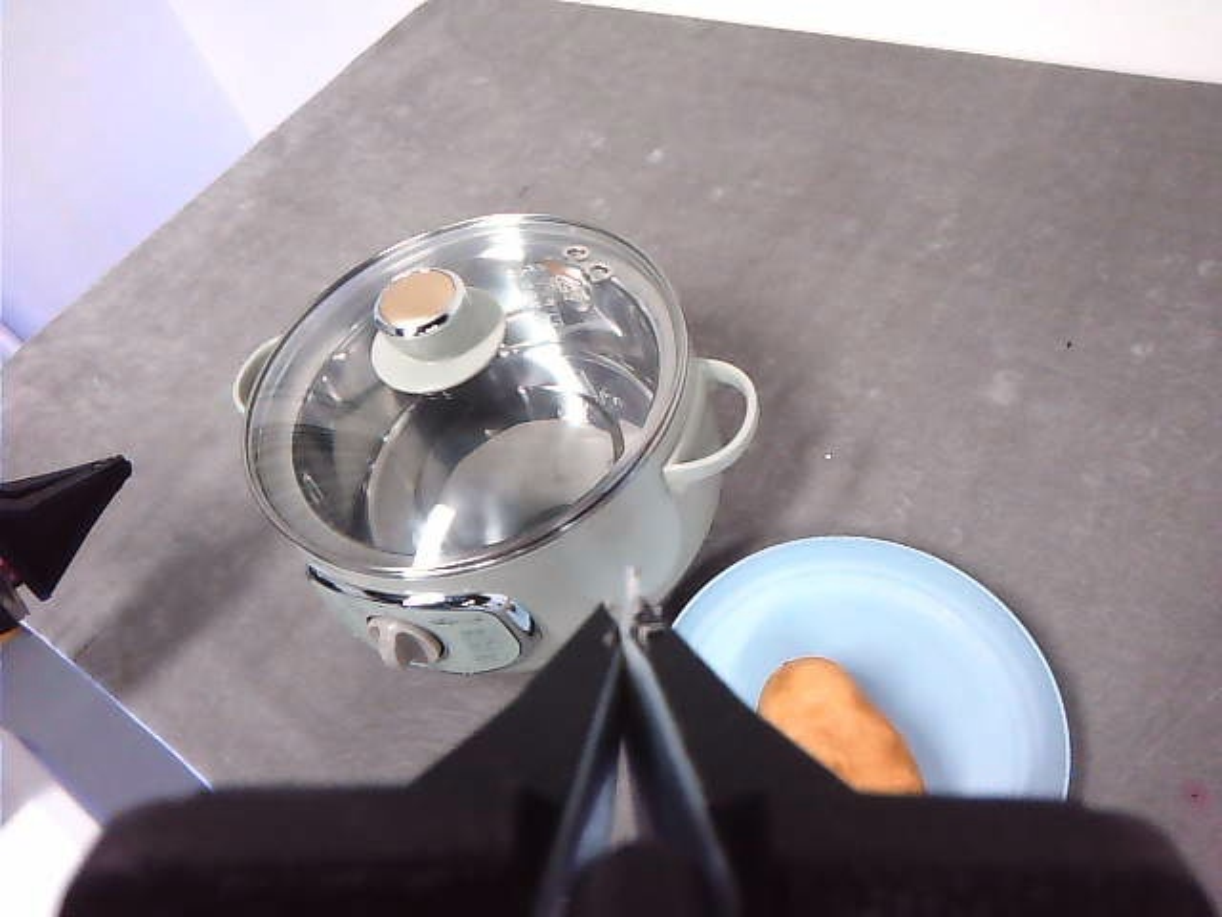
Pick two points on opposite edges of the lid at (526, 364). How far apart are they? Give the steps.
Real size ≈ 23.8 cm
Opposite edges: (258, 499), (672, 292)
Size in the image = √((672 - 258)² + (499 - 292)²) = 463 px
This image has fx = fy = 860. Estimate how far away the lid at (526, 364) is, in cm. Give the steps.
Distance from the camera = focal length · real size / size in the image = 860 · 23.8 / 463 = 44.2 cm
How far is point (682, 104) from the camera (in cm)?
78.4
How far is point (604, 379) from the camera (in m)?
0.540
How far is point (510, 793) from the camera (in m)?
0.057
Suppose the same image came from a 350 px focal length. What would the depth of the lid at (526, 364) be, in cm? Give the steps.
Distance from the camera = focal length · real size / size in the image = 350 · 23.8 / 463 = 18.0 cm
